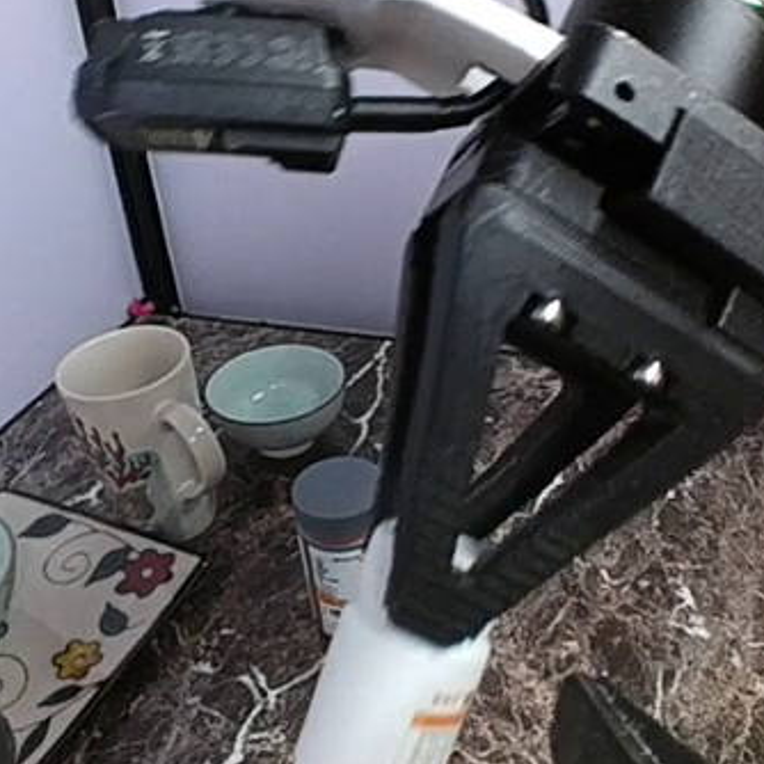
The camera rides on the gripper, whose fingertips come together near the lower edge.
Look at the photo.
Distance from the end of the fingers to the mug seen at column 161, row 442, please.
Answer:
40.8 cm, roughly.
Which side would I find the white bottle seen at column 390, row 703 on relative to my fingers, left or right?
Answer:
The white bottle seen at column 390, row 703? right.
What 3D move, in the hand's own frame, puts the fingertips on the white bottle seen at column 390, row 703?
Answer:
You'd move 2.1 cm right, 3.6 cm down and 3.3 cm forward.
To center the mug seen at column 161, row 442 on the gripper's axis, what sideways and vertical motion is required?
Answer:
Aligning the claw with the mug seen at column 161, row 442 in gripper coordinates takes 7.2 cm left and 18.5 cm down.
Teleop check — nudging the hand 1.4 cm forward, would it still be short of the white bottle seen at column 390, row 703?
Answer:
yes
